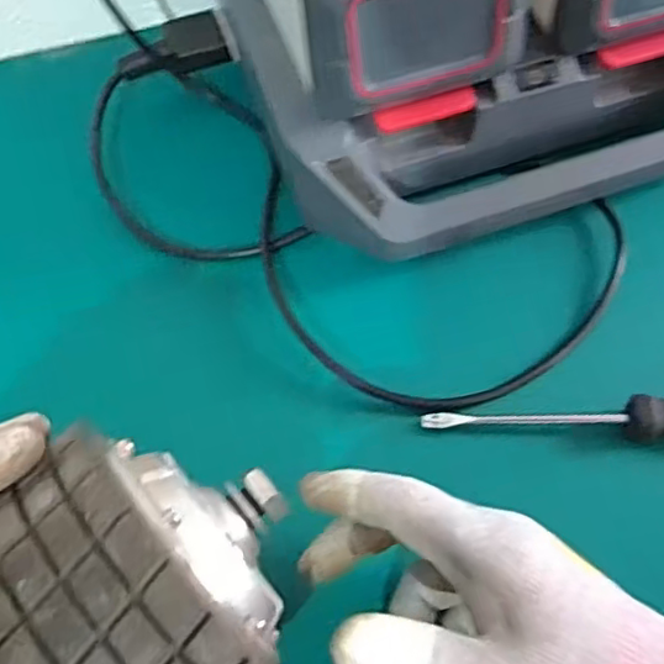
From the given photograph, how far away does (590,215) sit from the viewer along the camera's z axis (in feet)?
1.359

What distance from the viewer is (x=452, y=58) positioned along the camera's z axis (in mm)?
353

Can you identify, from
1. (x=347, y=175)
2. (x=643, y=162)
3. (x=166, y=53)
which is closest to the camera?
(x=347, y=175)

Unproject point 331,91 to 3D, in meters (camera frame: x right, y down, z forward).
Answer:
(0.001, -0.117, 0.352)

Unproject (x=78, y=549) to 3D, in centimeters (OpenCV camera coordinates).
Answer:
(-7.2, 6.3, 22.7)

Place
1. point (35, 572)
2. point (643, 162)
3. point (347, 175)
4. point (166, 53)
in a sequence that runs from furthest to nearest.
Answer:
point (166, 53) > point (643, 162) > point (347, 175) > point (35, 572)

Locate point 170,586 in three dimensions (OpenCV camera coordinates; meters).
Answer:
(-0.045, 0.073, 0.224)

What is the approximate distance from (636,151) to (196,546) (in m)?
0.329

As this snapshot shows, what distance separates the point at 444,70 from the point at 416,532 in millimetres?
223

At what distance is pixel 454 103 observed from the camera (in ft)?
1.251

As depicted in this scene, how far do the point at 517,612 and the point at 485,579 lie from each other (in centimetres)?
1.5

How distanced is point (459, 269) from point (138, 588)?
264 mm

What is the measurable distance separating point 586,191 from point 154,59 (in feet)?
0.923

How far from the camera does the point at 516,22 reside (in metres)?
0.348

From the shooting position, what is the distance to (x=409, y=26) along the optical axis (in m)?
0.336

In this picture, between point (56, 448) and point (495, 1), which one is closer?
point (56, 448)

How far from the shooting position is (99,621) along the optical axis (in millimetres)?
220

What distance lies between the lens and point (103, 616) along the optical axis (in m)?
0.220

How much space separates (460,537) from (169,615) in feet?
0.327

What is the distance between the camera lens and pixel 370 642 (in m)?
0.248

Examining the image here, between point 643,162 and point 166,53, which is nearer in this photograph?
point 643,162

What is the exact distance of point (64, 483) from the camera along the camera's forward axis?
24.1cm
